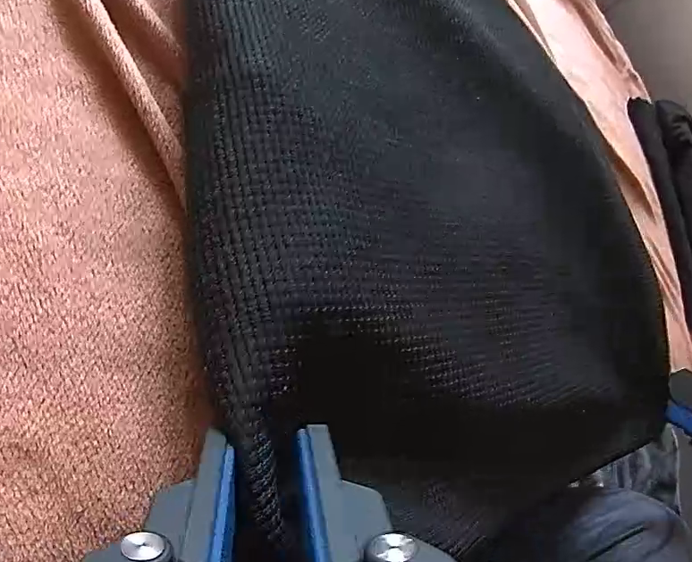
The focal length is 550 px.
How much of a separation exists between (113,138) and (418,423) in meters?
0.118

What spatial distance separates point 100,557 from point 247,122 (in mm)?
107

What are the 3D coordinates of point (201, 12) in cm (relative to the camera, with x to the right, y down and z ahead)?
(-4.1, -8.1, 14.6)

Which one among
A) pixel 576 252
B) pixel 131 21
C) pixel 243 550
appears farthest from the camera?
pixel 576 252

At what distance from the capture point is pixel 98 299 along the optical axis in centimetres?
12.5

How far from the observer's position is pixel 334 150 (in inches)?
5.88

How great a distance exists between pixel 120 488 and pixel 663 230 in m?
0.589

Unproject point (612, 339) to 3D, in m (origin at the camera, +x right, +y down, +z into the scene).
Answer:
(0.122, 0.025, 0.228)

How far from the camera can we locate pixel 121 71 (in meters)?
0.146

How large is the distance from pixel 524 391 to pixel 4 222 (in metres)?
0.163

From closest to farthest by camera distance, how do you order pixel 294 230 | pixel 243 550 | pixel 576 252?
pixel 243 550 < pixel 294 230 < pixel 576 252

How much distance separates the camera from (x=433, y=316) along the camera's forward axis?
0.154 m

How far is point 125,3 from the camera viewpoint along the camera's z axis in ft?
0.513

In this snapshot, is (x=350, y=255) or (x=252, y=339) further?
(x=350, y=255)

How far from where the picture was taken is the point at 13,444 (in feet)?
0.327

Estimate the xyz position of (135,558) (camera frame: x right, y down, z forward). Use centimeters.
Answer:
(-3.0, 4.2, 7.1)

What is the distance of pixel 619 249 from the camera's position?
0.801 feet

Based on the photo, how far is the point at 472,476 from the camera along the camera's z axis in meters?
0.163

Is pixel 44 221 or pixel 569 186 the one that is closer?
pixel 44 221

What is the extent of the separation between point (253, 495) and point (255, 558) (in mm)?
14

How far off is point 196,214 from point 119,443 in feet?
0.188

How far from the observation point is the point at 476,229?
0.594 feet

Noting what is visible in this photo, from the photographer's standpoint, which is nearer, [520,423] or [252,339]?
[252,339]
